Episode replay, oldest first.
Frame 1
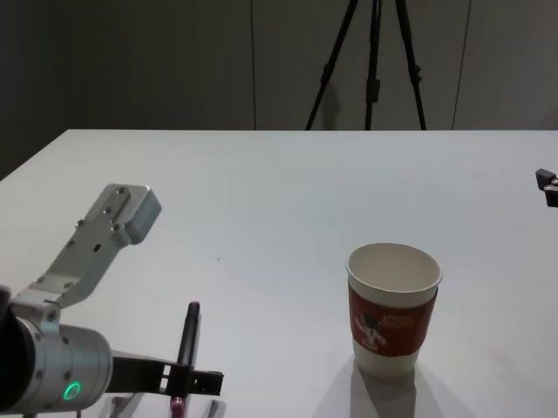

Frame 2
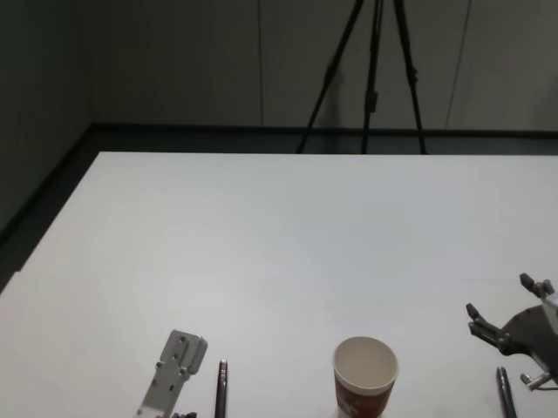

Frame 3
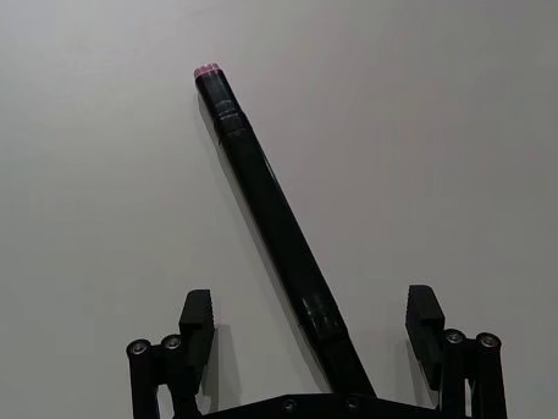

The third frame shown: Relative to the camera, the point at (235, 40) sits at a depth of 226 millimeters.
